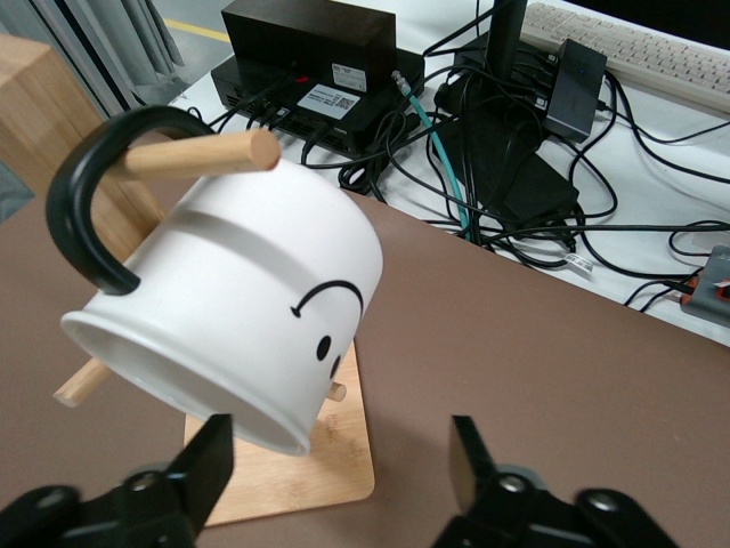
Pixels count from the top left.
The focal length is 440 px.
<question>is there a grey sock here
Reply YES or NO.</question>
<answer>NO</answer>
<question>What's the distance from my viewpoint to the wooden peg at pixel <200, 153>? [cm] Answer in a sentence.</question>
<answer>The range from the camera to the wooden peg at pixel <200, 153> is 11.2 cm.</answer>
